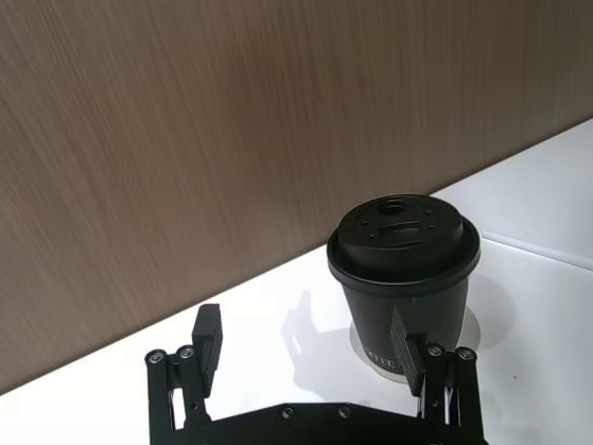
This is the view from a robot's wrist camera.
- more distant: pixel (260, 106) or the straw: Straw not visible
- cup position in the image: (404, 277)
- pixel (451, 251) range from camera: 210 mm
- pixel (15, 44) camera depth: 267 mm
